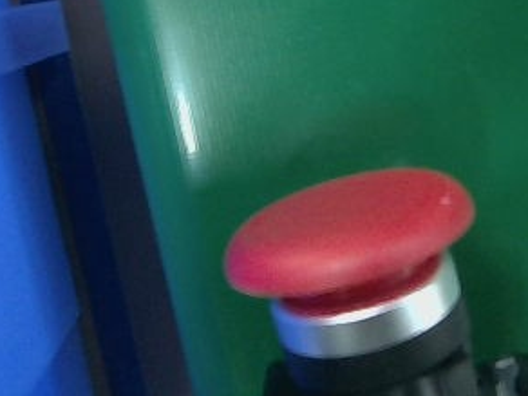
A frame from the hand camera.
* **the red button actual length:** 4.2 centimetres
